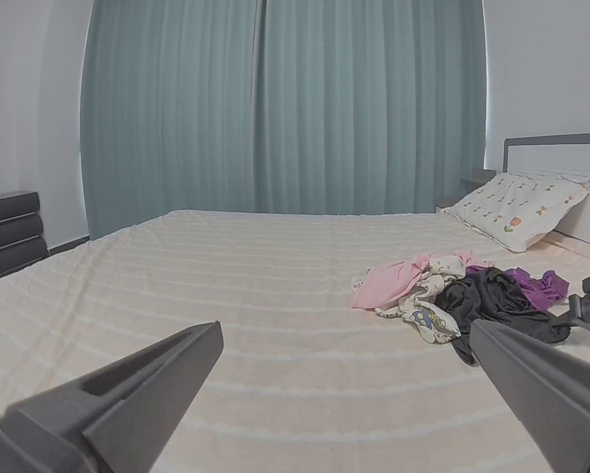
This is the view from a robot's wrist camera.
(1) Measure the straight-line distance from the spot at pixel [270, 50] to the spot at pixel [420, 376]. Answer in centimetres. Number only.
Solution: 196.6
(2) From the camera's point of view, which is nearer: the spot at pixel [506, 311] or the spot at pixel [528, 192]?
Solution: spot at pixel [506, 311]
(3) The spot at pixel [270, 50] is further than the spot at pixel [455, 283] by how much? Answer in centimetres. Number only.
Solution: 110.5
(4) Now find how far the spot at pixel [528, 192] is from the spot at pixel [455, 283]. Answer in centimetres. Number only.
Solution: 81.5
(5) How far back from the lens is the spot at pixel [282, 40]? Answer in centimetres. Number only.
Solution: 157.5
